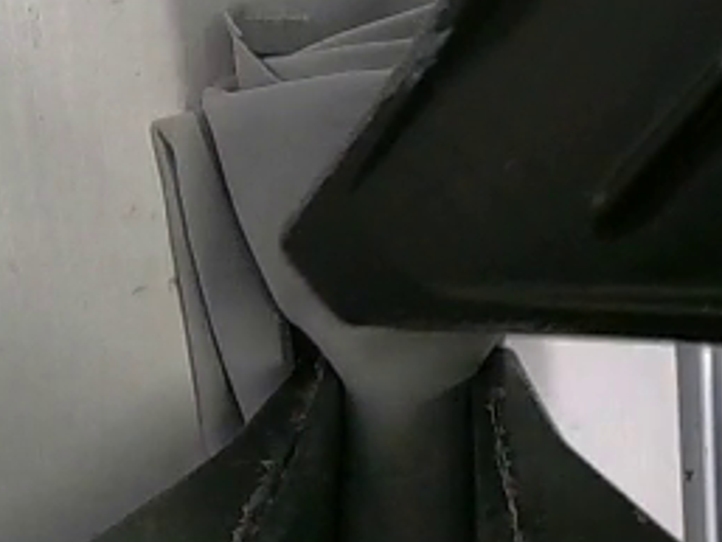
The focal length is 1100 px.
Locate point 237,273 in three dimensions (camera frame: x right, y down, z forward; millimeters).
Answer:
(-15, 0, 140)

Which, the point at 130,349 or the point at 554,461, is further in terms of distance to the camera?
the point at 130,349

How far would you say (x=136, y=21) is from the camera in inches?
5.10

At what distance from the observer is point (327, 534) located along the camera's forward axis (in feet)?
0.428

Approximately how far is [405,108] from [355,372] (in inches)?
1.66

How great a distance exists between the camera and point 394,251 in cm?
10.7

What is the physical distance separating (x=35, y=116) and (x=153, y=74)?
0.054 feet

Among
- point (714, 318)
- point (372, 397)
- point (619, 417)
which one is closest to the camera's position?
point (714, 318)

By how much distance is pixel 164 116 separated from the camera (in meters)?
0.134

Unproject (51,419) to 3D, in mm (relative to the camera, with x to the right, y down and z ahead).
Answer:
(-34, 16, 128)

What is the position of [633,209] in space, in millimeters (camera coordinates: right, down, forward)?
(23, -5, 92)

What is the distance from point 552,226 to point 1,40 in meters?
0.062

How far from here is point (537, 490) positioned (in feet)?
0.313

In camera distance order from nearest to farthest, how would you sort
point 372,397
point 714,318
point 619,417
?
1. point 714,318
2. point 372,397
3. point 619,417

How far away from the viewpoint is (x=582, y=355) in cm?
21.6

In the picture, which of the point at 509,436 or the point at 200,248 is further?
the point at 200,248

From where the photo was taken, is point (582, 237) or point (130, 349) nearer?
point (582, 237)

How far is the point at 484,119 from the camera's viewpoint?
0.098 meters

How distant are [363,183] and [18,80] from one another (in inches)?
1.59

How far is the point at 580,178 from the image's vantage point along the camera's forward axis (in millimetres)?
94

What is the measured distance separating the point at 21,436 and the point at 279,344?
0.108 feet

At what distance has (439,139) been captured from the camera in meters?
0.101

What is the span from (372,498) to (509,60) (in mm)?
64
